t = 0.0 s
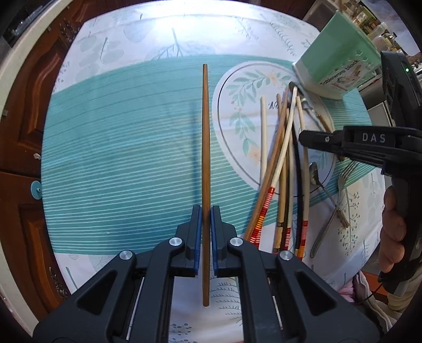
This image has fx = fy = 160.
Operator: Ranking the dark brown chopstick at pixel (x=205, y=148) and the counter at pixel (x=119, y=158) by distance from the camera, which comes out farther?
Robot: The counter.
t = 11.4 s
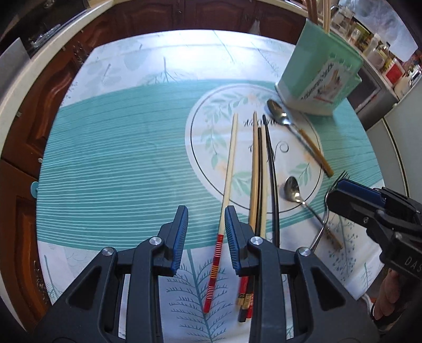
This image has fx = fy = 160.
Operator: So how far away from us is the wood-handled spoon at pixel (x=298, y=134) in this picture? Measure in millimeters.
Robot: About 231 millimetres from the camera.
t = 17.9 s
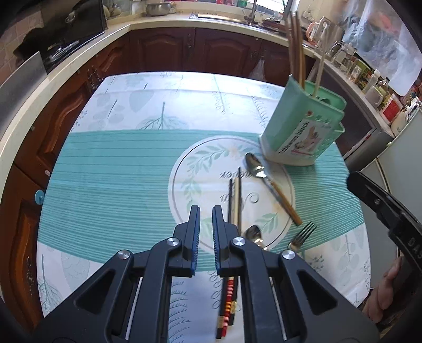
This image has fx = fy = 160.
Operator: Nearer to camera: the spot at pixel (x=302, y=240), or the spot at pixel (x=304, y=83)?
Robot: The spot at pixel (x=304, y=83) is nearer the lens.
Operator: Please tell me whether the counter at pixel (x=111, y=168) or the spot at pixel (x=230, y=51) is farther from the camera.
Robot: It's the spot at pixel (x=230, y=51).
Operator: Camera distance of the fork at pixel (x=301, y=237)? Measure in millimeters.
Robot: Estimated at 227 millimetres.
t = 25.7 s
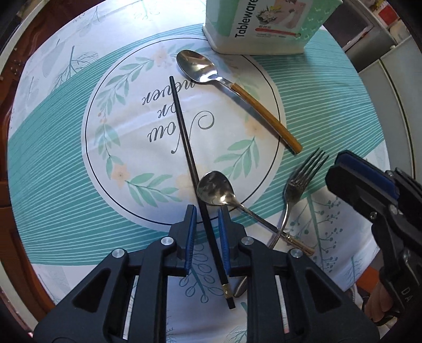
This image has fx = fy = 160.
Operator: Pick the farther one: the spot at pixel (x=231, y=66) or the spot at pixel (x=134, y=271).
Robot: The spot at pixel (x=231, y=66) is the farther one.
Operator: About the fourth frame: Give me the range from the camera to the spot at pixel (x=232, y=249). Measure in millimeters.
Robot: The depth is 74 millimetres.
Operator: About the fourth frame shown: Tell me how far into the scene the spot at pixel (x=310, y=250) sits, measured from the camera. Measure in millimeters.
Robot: Approximately 122 millimetres.
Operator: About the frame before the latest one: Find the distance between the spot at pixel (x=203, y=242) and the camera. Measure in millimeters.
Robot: That's 213 millimetres.
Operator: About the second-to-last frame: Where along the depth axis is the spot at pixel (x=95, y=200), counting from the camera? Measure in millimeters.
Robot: 218 millimetres.
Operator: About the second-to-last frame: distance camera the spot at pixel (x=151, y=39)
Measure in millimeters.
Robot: The spot at pixel (x=151, y=39) sits about 653 millimetres away.
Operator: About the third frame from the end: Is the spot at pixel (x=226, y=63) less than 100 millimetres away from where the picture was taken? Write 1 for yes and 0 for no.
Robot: 0
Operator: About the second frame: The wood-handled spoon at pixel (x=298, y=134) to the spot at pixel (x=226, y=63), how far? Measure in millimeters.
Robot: About 196 millimetres, straight-line.
